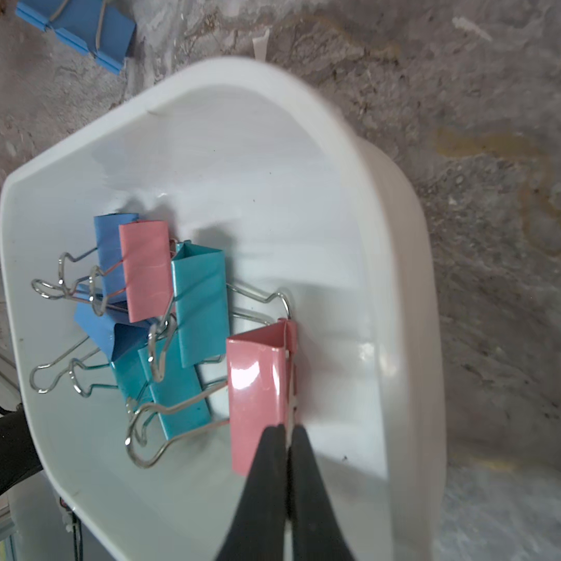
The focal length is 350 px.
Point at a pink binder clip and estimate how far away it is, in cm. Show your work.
Location: (146, 246)
Edge pixels: (143, 220), (153, 316)
Size in pixels = √((153 - 143)² + (316 - 220)²) = 97 px
Physical size ≈ 5.1 cm
Depth = focal length × physical size / size in pixels = 350 × 5.1 / 97 = 18.4 cm
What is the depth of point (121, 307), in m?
0.211
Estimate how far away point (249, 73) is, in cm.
7.1
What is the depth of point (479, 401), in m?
0.114
